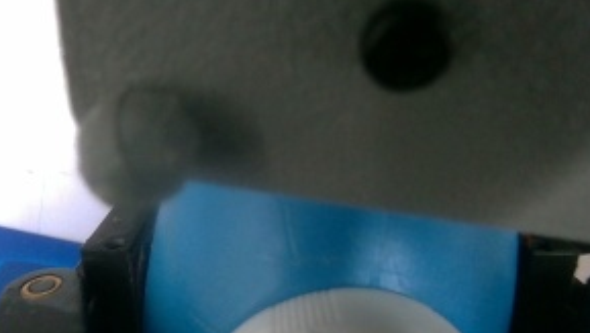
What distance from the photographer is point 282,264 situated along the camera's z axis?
6.5cm

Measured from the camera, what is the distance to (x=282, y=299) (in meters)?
0.064

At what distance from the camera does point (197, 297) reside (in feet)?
0.222

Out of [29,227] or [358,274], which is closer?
[358,274]

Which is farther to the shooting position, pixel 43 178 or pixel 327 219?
pixel 43 178

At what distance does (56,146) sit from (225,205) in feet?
1.006

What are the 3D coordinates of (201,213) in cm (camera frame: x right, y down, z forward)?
(-1.5, 0.7, 7.0)

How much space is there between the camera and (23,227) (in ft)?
1.109

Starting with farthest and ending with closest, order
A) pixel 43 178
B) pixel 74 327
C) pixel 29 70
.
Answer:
pixel 43 178, pixel 29 70, pixel 74 327

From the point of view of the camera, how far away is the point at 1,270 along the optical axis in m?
0.281

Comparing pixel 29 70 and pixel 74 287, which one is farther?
pixel 29 70

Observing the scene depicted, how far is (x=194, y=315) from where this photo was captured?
68mm

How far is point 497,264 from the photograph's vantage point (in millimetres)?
74

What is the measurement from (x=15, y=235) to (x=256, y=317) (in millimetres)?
339

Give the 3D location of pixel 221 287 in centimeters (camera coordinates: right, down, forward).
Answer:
(-1.1, 1.8, 6.6)

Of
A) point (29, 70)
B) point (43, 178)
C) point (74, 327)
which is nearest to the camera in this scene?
point (74, 327)

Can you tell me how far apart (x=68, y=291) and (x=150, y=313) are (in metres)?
0.014

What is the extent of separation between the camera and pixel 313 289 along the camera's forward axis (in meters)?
0.064

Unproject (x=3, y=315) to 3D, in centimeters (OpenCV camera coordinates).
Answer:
(-4.2, 2.2, 6.0)

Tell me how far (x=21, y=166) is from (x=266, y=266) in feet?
1.088

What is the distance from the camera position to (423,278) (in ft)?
0.221

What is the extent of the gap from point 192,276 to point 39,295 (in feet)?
0.079
